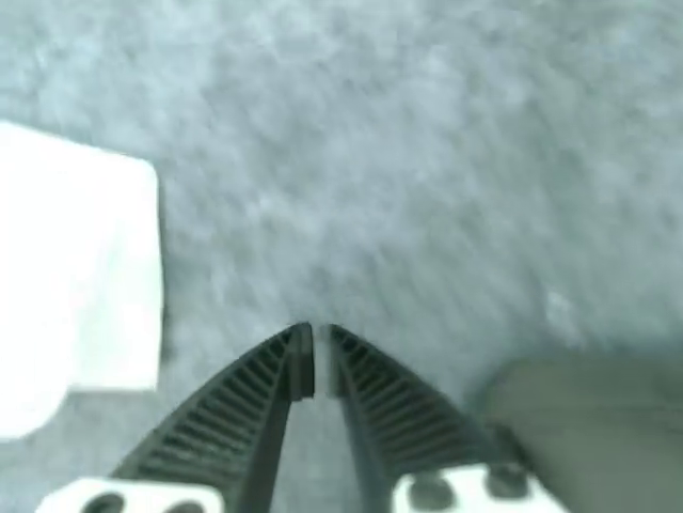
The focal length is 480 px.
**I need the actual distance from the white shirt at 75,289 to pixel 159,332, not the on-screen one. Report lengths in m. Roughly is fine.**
0.02m

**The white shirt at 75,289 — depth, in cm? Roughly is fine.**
10cm

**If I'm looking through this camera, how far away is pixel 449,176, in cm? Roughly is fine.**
12cm

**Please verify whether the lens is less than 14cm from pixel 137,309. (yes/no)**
Yes

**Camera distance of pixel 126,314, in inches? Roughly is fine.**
4in

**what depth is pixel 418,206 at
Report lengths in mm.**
118mm

